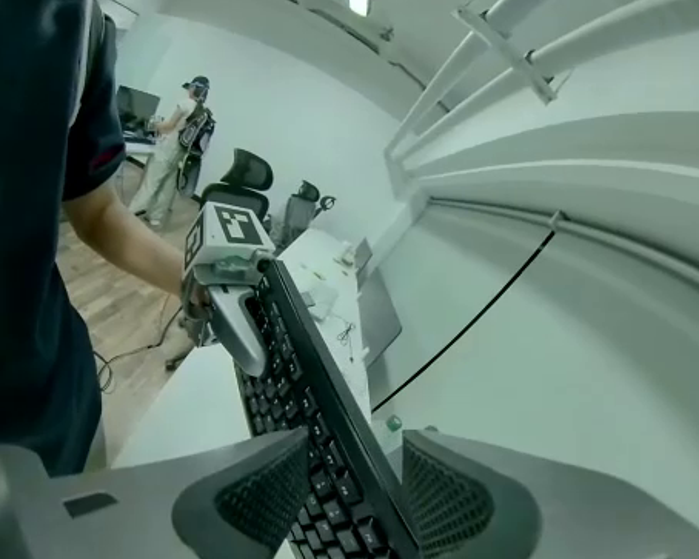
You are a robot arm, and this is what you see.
1. Compute the depth of the keyboard seen at <314, 413> in camera coordinates.
132 mm
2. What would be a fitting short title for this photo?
Handheld grippers at work in an office
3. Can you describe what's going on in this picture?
In a white-walled office, a gripper's jaws are around one end of a black keyboard while a person holds a device with a black-and-white marker at the other end, and someone in a cap stands in the background.
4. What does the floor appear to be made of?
Wood or wood-look planks
5. Is the camera closer to the surface at <433, 356> than to the surface at <394, 271>?
yes
6. What's farther from the viewpoint: the surface at <242, 515> or the surface at <319, 134>?
the surface at <319, 134>
